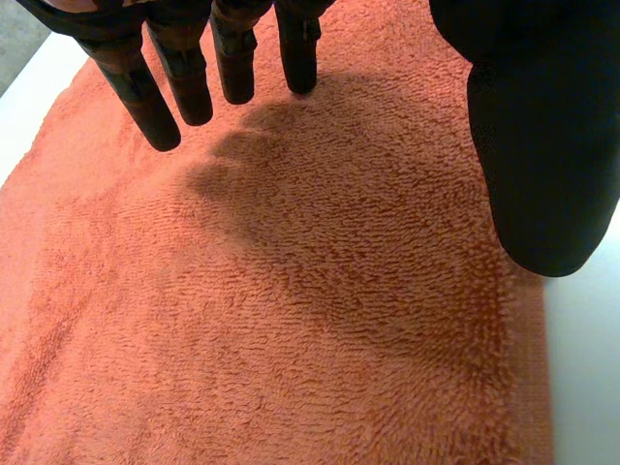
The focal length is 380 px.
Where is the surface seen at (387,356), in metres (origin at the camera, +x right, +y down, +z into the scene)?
(0.023, 0.036, 0.113)

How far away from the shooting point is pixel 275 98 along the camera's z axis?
18.3cm

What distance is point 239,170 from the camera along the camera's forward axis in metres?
0.174

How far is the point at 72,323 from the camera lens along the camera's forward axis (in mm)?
183

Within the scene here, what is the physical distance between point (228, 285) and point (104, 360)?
0.066 m

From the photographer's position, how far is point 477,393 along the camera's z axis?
0.098m

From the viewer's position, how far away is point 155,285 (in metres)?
0.165

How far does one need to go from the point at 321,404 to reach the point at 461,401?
40 mm

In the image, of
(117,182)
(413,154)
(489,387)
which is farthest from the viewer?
(117,182)

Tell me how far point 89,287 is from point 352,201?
140 millimetres

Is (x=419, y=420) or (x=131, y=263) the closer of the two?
(x=419, y=420)

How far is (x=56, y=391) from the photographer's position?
165 mm

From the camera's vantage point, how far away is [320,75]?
0.584ft

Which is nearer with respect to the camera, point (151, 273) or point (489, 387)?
point (489, 387)

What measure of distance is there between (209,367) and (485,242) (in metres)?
0.102

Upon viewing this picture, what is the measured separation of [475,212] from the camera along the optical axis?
0.123m

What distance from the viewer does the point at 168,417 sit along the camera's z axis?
13.4cm

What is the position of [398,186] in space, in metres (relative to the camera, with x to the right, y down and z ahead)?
(0.032, -0.018, 0.137)

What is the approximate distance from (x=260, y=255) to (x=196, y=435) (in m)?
0.066

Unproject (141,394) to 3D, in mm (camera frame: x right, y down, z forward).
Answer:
(-64, 60, 143)

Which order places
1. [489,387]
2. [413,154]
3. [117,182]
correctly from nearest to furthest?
[489,387]
[413,154]
[117,182]

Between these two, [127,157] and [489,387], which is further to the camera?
[127,157]

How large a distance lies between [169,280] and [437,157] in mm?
119
